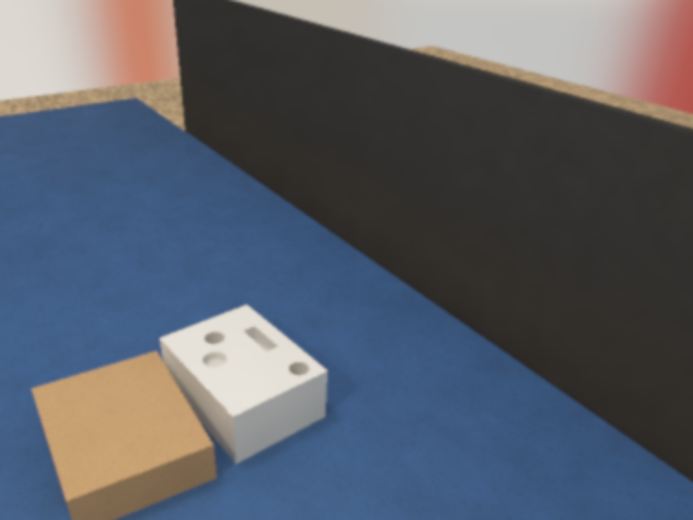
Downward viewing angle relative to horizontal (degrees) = 29
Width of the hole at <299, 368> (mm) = 25
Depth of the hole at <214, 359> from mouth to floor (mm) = 11
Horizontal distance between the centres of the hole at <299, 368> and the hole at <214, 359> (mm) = 100
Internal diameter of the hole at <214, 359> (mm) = 29
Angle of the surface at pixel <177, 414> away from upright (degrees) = 90
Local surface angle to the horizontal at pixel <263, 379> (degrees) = 0
